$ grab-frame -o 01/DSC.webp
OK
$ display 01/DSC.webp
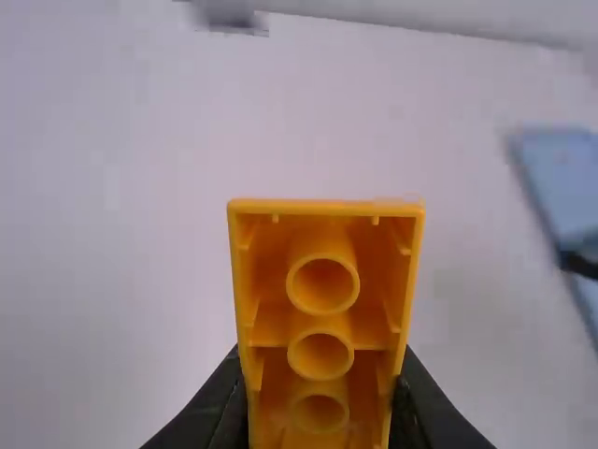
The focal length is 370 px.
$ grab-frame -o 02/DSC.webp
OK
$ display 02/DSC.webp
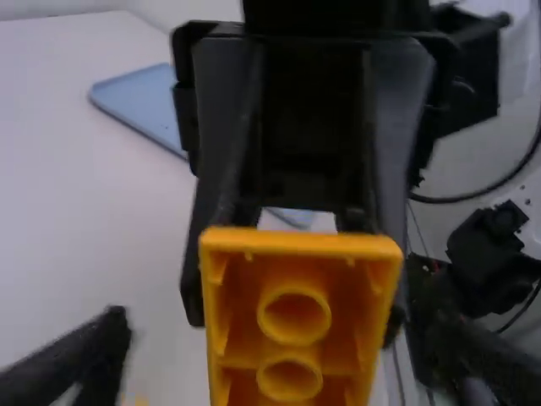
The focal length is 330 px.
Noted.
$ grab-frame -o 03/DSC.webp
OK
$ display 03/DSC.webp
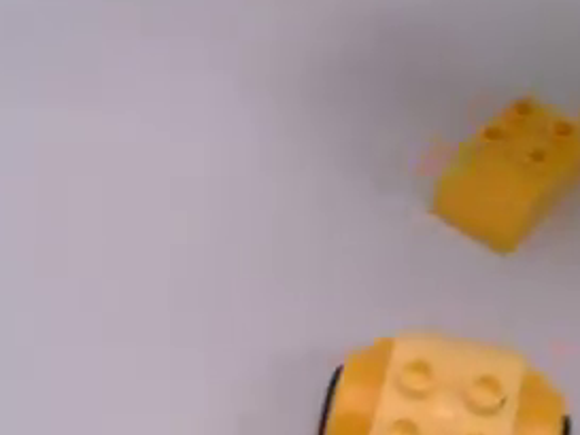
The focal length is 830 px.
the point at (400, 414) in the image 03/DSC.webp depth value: 182 millimetres
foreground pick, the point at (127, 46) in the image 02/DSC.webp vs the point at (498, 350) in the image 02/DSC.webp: The point at (498, 350) in the image 02/DSC.webp
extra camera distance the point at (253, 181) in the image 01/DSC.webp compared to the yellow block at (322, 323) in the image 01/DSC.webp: 222 millimetres
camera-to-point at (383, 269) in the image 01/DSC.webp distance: 82 millimetres
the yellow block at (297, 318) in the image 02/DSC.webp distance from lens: 55 millimetres
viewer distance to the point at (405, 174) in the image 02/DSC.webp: 77 millimetres
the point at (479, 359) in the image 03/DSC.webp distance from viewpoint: 194 millimetres
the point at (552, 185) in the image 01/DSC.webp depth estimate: 517 millimetres
